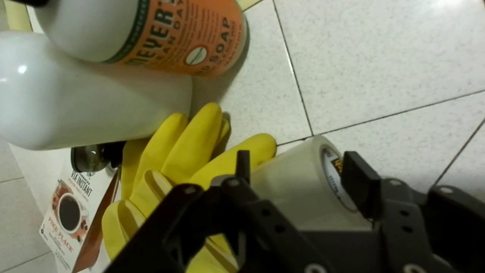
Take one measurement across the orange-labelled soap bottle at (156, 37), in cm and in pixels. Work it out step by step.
Real span ≈ 12.1 cm
Edge pixels: (49, 37), (246, 37)
Apparent span = 246 - 49 = 197 px
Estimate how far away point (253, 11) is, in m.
0.213
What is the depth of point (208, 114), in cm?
20.7
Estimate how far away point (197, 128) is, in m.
0.206
